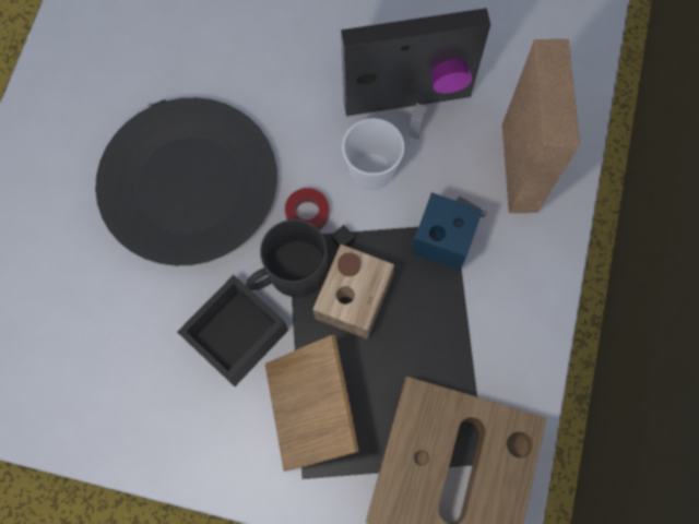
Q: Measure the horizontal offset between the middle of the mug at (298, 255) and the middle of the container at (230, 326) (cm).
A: 11.9
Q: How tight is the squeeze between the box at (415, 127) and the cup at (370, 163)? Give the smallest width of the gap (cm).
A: 3.8
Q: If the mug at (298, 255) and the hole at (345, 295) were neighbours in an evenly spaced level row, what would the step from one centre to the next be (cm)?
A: 8.1
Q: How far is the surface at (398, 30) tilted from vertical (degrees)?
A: 90
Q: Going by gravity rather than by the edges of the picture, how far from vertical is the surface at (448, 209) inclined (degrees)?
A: 90
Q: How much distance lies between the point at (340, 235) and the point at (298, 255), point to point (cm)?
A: 6.3
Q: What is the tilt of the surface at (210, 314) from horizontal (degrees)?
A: 88
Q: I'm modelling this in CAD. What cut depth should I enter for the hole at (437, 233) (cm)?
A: 2.4
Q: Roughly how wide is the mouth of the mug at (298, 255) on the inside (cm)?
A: 7.8
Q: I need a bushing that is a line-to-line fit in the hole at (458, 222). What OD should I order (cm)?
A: 1.4
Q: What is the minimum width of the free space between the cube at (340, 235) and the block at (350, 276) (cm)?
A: 0.6
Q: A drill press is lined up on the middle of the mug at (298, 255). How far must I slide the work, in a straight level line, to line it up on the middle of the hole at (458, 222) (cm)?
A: 21.1
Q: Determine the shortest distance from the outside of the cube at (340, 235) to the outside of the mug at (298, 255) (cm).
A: 2.0
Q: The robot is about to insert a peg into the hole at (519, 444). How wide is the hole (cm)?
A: 3.1
